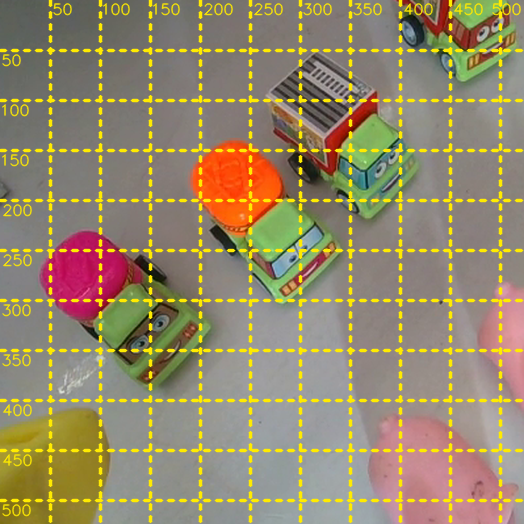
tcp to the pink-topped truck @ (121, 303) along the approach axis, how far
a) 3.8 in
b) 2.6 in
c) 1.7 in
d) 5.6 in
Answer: b
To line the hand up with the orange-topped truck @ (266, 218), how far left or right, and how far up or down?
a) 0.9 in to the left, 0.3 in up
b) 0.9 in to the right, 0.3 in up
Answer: a
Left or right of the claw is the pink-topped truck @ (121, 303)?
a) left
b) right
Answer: a
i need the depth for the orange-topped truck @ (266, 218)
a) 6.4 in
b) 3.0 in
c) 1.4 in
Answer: a
